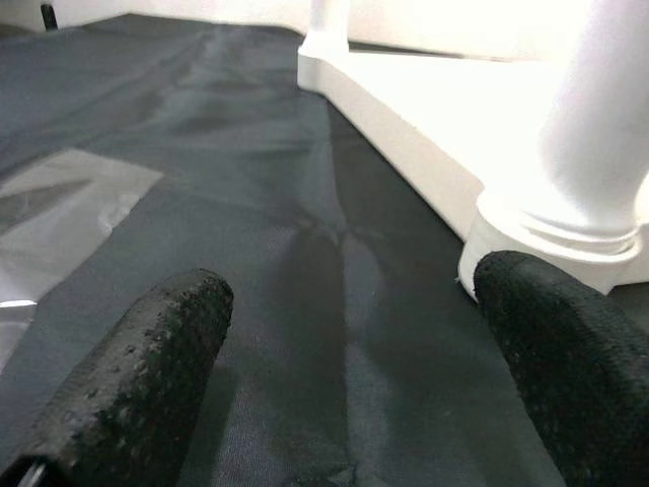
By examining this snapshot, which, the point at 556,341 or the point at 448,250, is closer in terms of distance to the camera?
the point at 556,341

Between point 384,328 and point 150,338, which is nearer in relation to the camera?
point 150,338

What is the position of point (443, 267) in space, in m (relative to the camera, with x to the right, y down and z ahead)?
(0.057, 0.013, 0.202)

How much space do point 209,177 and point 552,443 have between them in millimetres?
216

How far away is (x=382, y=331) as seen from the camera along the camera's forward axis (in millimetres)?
161

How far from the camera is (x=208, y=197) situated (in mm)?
223

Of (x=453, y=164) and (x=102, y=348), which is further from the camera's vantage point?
(x=453, y=164)

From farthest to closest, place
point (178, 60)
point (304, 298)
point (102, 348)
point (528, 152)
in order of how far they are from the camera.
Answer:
point (178, 60), point (304, 298), point (528, 152), point (102, 348)

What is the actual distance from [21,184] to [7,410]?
0.14m

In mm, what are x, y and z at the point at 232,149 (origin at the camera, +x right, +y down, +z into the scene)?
(-65, -62, 278)

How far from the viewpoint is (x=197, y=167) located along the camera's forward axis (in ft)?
0.82

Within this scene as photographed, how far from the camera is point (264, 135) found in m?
0.31

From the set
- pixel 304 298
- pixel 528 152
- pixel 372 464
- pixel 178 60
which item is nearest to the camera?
pixel 372 464

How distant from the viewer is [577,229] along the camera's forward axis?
132 mm

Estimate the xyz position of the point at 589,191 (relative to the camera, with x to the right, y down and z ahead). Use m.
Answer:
(0.083, -0.016, 0.129)

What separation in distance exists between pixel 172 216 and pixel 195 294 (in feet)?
0.43

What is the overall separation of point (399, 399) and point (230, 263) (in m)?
0.09

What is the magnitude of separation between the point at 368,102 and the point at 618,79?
0.20 meters

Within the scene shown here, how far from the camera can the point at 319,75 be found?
0.41 meters

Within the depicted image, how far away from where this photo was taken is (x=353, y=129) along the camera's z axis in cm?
34.6

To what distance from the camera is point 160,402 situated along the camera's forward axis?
0.06 metres

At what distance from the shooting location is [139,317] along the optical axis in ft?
0.23

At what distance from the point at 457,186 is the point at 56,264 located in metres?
0.18
